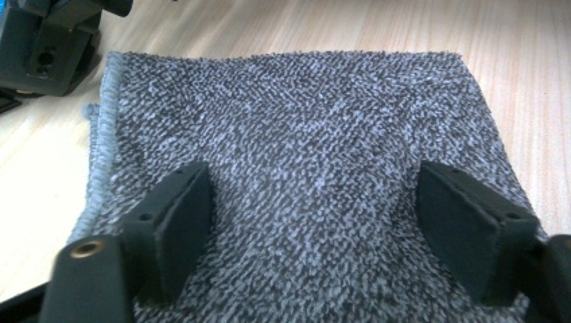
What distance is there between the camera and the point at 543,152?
123 millimetres

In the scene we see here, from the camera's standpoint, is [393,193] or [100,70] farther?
[100,70]

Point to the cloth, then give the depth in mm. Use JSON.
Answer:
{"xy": [303, 128], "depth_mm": 110}

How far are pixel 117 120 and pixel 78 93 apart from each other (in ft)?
0.140

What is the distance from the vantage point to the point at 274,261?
88mm

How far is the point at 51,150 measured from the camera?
0.394 ft

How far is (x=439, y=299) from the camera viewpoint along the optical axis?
0.082 meters

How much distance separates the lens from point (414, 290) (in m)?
0.084

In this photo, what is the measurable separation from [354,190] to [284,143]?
1.17 inches

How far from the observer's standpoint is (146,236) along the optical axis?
62mm

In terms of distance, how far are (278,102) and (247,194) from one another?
0.138 feet

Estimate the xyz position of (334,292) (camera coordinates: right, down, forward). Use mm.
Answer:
(14, 38, 84)

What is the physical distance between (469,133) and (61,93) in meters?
0.168

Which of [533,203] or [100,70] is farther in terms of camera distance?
[100,70]

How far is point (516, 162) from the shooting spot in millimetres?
118

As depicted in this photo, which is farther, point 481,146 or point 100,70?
point 100,70

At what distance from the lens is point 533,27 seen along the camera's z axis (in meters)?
0.154

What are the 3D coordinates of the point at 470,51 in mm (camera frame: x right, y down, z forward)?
(93, -56, 146)
